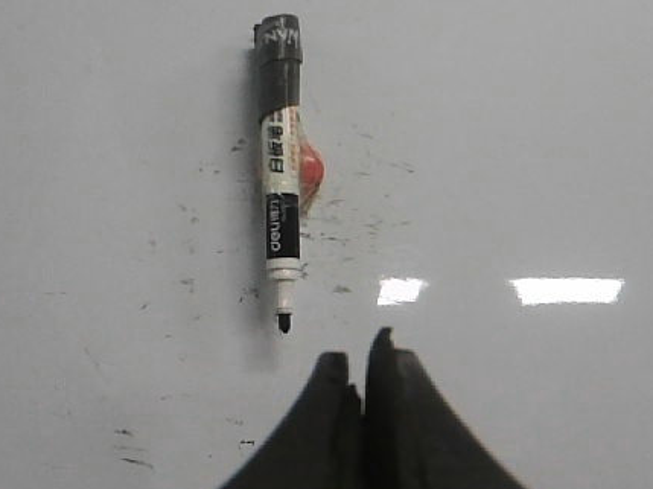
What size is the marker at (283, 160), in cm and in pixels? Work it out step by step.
Physical span: about 13.0 cm
Edge pixels: (276, 16), (292, 311)
Span in the image = sqrt((292 - 276)^2 + (311 - 16)^2) = 295 px
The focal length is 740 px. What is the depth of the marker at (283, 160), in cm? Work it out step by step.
Depth = focal length * physical span / span in the image = 740 * 13.0 / 295 = 32.6 cm
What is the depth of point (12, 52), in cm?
34.3
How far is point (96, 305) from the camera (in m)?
0.33
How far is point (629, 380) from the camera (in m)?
0.34
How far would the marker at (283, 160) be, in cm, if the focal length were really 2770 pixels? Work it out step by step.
Depth = focal length * physical span / span in the image = 2770 * 13.0 / 295 = 122.1 cm
